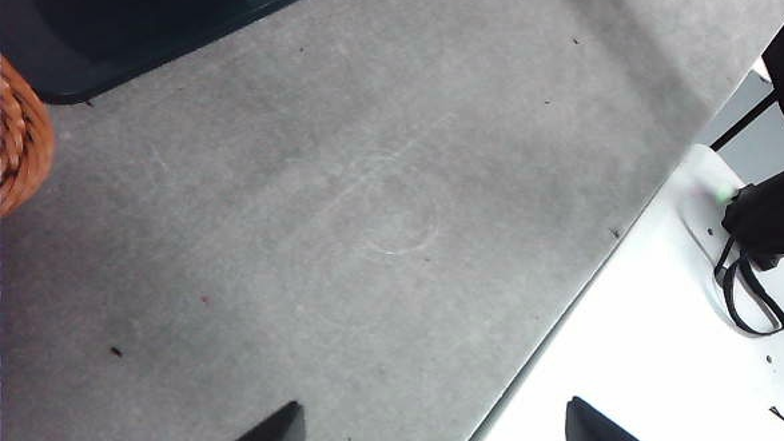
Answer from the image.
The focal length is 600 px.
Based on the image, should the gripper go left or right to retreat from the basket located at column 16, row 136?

right

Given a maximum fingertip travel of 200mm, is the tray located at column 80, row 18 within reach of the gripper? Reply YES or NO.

NO

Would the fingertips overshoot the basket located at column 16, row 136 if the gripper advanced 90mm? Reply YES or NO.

NO

